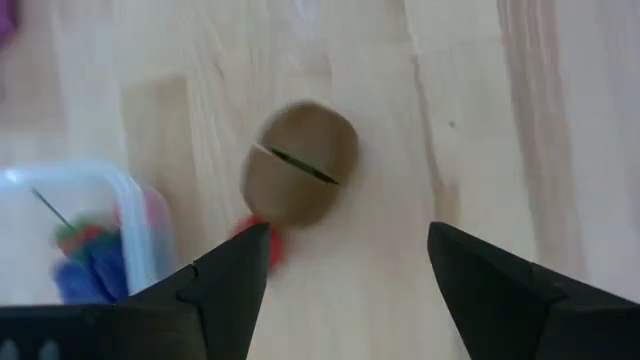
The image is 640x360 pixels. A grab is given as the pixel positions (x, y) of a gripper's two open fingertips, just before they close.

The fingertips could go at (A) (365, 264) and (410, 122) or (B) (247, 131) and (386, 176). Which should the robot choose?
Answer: B

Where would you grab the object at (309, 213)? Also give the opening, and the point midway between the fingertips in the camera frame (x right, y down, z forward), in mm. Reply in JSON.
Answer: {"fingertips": [[289, 237], [330, 101]], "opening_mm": 77, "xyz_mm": [-7, -7, 174]}

